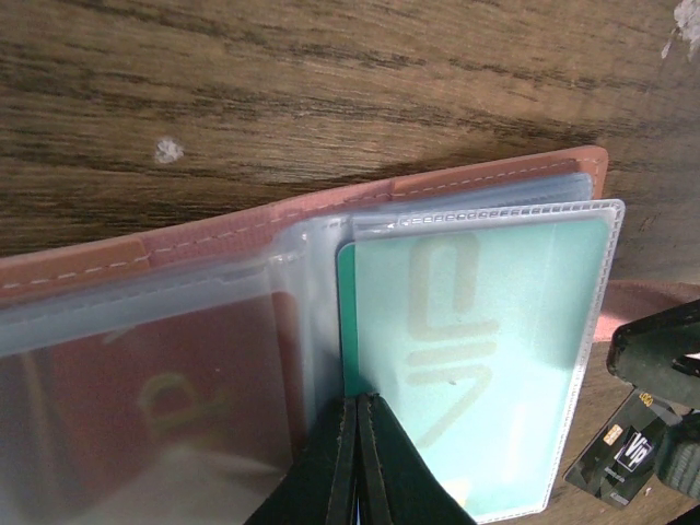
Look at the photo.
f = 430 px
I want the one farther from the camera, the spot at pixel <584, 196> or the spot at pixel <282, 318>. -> spot at pixel <584, 196>
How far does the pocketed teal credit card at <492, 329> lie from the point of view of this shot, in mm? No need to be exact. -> 91
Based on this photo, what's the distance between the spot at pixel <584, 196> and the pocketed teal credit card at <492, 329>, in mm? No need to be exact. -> 36
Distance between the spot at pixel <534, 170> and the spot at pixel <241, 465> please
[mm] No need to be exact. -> 81
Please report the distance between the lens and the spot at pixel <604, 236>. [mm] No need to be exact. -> 85
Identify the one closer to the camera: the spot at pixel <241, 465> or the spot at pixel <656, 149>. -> spot at pixel <241, 465>
